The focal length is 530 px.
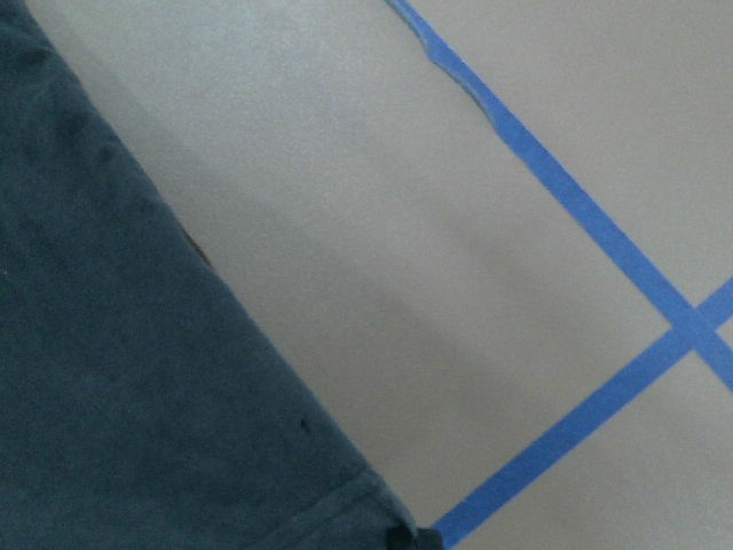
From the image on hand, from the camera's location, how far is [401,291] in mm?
201

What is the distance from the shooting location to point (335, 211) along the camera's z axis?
208 mm

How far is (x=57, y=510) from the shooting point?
194 millimetres

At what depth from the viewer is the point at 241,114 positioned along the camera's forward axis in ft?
0.72

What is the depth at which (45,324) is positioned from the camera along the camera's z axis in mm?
205

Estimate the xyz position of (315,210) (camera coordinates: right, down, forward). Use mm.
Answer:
(-21, -25, 209)

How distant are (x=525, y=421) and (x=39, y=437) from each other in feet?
0.59

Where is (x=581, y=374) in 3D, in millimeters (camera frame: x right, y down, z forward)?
(76, 36, 190)

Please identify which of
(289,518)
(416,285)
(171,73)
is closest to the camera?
(289,518)

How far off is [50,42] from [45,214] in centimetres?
7.9

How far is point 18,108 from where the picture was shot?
21.6 cm

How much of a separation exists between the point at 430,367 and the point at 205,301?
0.284 ft

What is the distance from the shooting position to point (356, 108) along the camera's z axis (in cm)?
21.4

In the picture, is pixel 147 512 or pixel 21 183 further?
pixel 21 183

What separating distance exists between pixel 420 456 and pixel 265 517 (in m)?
0.06

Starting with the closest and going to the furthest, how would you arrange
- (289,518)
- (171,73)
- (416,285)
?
(289,518), (416,285), (171,73)

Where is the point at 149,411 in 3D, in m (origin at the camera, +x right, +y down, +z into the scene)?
(-0.080, 0.051, 0.194)

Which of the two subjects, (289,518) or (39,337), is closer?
(289,518)

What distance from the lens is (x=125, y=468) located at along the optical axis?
19.3cm

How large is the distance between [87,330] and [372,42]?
0.527ft

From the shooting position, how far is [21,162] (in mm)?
213

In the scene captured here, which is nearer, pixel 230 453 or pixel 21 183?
pixel 230 453

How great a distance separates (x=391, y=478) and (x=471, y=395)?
0.136ft
